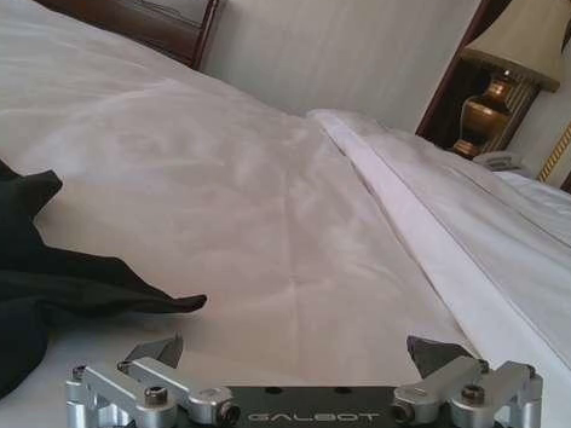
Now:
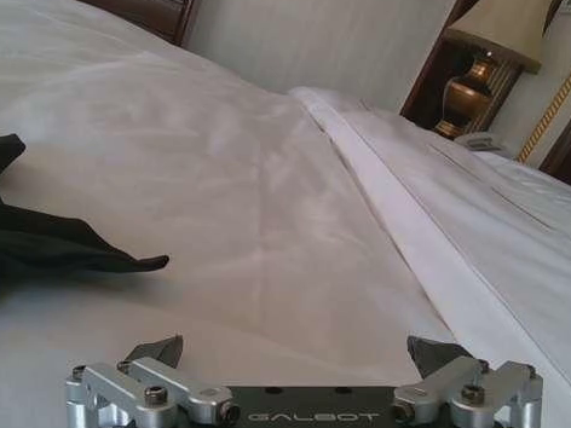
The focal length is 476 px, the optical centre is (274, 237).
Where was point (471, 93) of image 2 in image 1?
[489, 112]
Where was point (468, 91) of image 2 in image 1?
[486, 110]
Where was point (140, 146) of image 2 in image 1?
[170, 178]
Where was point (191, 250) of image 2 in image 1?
[226, 287]
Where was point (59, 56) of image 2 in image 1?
[88, 87]
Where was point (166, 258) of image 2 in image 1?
[203, 297]
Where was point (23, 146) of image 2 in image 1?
[60, 183]
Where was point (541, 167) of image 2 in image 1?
[562, 186]
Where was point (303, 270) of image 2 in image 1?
[336, 305]
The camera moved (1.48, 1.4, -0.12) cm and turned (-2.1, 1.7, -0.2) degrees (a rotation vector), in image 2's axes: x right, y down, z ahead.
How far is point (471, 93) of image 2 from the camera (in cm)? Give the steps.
Same point in image 1: (489, 112)
Lens distortion: small
With the camera's turn undone = (489, 112) rotated by (2.1, -1.7, 0.2) degrees = (475, 96)
Parallax in x = 475 - 471 = 4 px, too small to triangulate
Depth by eye ~ 203.4 cm
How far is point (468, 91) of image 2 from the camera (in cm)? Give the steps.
Same point in image 1: (486, 110)
Lens distortion: small
With the camera's turn undone = (486, 110) rotated by (2.1, -1.7, 0.2) degrees = (472, 94)
Parallax in x = 472 - 468 = 4 px, too small to triangulate
Depth by eye ~ 203.8 cm
